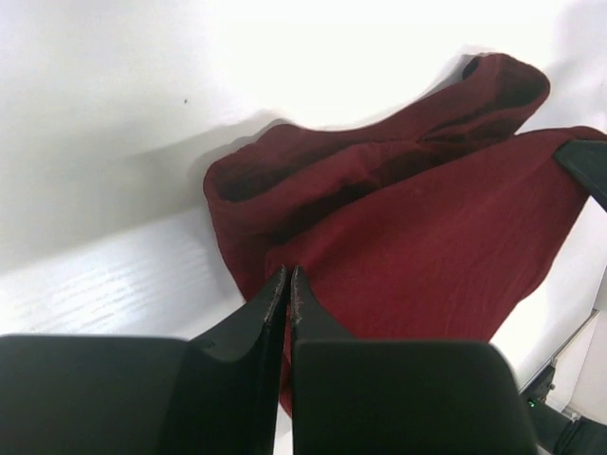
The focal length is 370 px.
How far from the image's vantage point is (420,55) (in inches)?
8.66

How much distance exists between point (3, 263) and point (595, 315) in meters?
0.930

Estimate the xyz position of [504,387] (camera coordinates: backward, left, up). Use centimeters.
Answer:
(-3.2, -1.7, -1.3)

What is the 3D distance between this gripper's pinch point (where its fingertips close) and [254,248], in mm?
36

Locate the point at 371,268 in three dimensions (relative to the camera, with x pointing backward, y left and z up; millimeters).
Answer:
(-181, -33, -18)

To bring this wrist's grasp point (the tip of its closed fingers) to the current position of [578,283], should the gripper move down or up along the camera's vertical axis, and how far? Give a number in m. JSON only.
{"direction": "down", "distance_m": 0.068}

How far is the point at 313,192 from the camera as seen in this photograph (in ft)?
0.601

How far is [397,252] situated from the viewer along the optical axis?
0.190m

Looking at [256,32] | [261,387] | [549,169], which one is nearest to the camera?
[261,387]

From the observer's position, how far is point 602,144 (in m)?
0.220

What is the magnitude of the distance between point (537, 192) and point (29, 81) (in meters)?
0.277

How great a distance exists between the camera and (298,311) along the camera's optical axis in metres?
0.097

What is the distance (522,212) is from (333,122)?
0.493ft

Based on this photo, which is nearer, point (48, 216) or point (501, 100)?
point (48, 216)

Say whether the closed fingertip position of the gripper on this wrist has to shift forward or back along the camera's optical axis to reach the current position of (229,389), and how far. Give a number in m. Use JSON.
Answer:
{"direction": "back", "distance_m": 0.101}

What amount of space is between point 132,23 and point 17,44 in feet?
0.118

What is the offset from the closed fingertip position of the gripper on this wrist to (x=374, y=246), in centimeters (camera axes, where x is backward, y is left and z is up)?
(-3.2, -4.0, 0.9)

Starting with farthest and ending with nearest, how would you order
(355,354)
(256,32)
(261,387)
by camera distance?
1. (256,32)
2. (261,387)
3. (355,354)

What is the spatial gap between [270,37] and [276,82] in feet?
0.062

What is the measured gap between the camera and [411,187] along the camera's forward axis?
19.6cm

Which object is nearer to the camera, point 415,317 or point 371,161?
point 371,161

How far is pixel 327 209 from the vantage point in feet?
0.636

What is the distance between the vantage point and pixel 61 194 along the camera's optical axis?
0.135 metres

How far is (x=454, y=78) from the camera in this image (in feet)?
0.807

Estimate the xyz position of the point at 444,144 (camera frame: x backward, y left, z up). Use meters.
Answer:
(-0.233, -0.089, 0.054)

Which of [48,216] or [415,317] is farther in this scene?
[415,317]

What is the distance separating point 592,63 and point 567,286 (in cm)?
34.0
